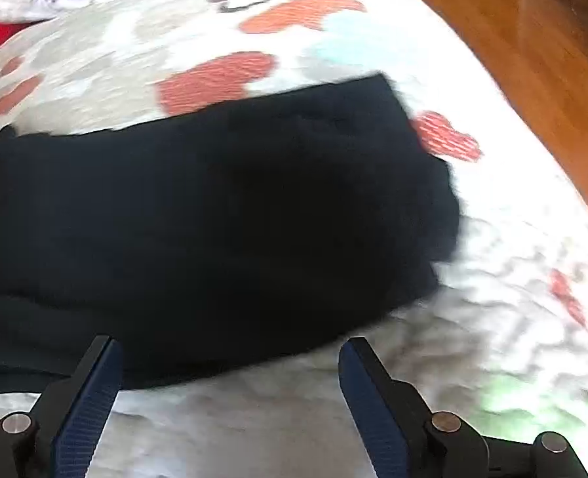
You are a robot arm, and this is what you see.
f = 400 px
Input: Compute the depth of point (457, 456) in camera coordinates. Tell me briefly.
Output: 0.067 m, roughly.
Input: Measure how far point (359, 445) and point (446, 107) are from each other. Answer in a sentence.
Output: I'd say 0.204 m.
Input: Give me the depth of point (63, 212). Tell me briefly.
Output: 0.193 m.
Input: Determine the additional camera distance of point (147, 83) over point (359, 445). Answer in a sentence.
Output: The gap is 0.178 m.
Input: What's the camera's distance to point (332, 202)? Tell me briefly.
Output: Approximately 0.162 m.
